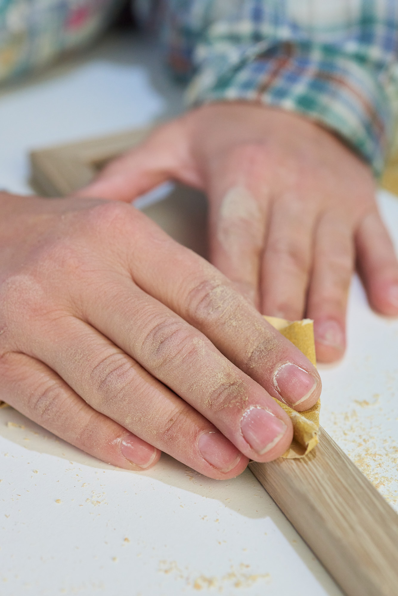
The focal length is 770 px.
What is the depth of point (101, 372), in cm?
28.5
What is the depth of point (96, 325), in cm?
29.8
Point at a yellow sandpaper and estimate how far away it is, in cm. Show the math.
Location: (312, 414)
Edge pixels: (295, 321), (305, 454)
Apparent span = sqrt((305 - 295)**2 + (454 - 321)**2) = 133 px
True span ~ 4.8 cm
Depth = focal length * true span / apparent span = 770 * 4.8 / 133 = 27.8 cm
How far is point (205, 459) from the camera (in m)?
0.270
